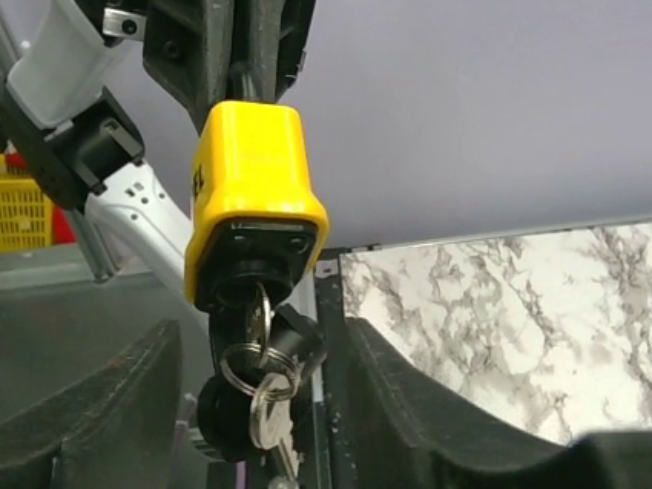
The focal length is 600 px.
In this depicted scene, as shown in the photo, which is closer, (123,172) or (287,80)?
(287,80)

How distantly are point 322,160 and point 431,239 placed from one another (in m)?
0.207

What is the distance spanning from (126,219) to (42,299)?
0.382 meters

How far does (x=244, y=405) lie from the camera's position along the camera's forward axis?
0.152 m

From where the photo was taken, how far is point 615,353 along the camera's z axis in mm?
667

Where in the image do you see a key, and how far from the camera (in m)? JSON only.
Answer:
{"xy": [253, 316], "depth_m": 0.142}

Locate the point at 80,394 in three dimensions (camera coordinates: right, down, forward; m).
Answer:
(-0.039, 0.024, 0.092)

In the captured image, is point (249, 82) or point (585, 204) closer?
point (249, 82)

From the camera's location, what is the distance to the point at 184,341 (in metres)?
0.734

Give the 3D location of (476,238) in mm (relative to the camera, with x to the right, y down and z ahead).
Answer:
(201, -8, 824)

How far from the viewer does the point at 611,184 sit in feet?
2.740

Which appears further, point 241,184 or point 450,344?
point 450,344

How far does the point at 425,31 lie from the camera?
2.216 feet

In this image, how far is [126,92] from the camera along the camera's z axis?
0.697 metres

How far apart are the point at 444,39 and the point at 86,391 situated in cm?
66.3

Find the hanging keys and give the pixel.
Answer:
(263, 385)

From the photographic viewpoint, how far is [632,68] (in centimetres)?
72.4

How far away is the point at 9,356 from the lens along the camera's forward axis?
2.450 feet

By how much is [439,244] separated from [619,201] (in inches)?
10.25
